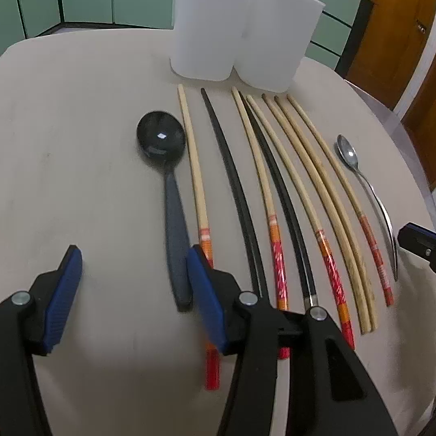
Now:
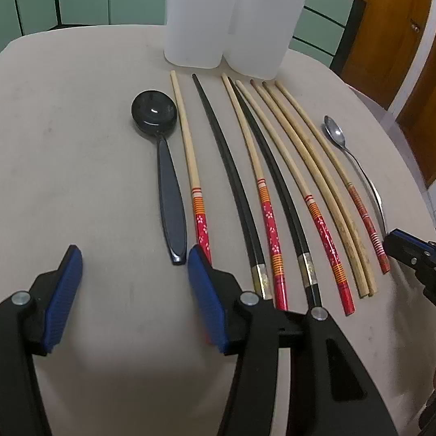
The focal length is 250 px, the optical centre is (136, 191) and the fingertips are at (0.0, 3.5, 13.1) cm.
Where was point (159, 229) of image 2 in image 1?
[164, 264]
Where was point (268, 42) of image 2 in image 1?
[282, 52]
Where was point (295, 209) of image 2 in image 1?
[305, 246]
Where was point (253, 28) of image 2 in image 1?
[267, 38]
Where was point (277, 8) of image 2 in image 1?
[292, 17]
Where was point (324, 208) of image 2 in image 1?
[333, 241]
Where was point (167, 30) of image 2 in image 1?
[174, 38]
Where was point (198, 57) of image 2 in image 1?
[207, 71]
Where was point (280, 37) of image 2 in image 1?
[295, 48]
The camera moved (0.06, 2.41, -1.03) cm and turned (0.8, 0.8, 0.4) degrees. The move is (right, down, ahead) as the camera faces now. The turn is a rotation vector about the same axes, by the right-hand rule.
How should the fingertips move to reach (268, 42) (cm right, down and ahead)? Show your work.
Same point in image 1: (282, 52)
Lens distortion: too large to triangulate
Depth ≈ 20.5 cm
Right of the camera ≈ 14.2 cm
Down from the camera ≈ -16.0 cm
From the fingertips = (right, down, depth) − fingertips = (14.2, -16.0, 20.5) − (0.0, 3.5, 13.1) = (14.2, -19.5, 7.4) cm
Is that point where the fingertips would close? no
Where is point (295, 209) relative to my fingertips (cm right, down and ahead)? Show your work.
Same point in image 1: (305, 246)
Lens distortion: too large to triangulate
Depth ≈ 14.0 cm
Right of the camera ≈ 10.5 cm
Down from the camera ≈ 1.2 cm
From the fingertips = (right, down, depth) − fingertips = (10.5, 1.2, 14.0) − (0.0, 3.5, 13.1) = (10.5, -2.3, 0.9) cm
Is that point where the fingertips would close? no
